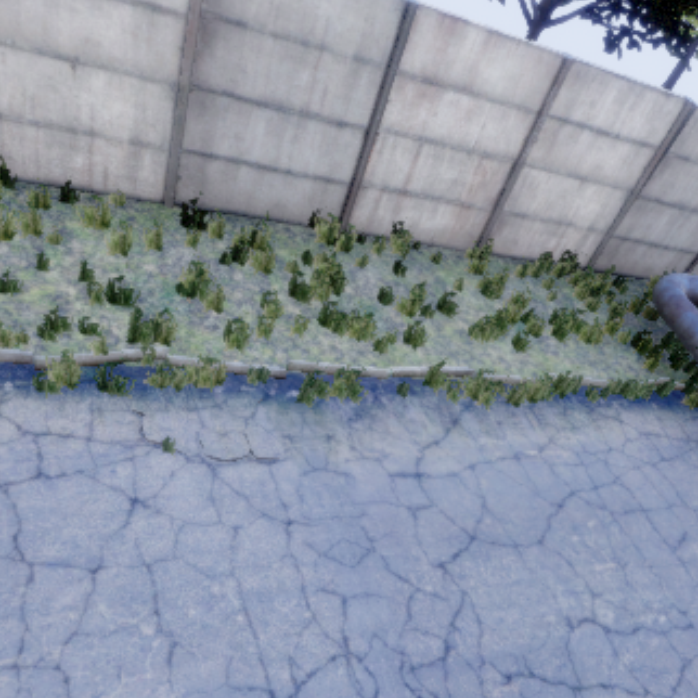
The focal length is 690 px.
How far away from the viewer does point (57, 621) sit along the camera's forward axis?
6.19 metres

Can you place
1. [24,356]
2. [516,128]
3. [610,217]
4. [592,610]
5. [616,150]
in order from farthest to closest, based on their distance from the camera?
[610,217] > [616,150] > [516,128] > [24,356] > [592,610]

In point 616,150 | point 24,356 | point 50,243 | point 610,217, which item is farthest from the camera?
point 610,217

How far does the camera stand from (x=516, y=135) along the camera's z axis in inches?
500

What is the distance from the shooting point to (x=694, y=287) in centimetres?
1349

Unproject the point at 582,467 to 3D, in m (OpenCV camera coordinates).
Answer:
(3.54, 1.79, 10.02)

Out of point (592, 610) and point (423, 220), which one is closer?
point (592, 610)

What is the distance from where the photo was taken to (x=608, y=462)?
10294mm

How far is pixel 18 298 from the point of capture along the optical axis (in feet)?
30.5

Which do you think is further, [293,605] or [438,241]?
[438,241]

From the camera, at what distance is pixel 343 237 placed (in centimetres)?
1248

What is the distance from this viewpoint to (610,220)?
14526mm

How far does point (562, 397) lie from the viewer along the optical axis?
36.6 feet

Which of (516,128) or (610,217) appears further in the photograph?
(610,217)

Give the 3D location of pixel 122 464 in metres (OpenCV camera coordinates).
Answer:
(-2.40, 1.30, 7.73)

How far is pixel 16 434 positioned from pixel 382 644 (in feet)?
14.4

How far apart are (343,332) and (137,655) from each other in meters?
5.69

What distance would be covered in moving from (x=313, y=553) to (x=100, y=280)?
193 inches

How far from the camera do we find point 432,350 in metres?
11.2

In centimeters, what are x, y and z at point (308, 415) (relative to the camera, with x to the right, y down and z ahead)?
(-48, 91, 918)

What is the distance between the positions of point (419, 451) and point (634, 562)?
3.33 m

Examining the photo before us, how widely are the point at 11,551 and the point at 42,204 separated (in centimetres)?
577

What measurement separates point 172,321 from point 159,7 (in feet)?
12.7
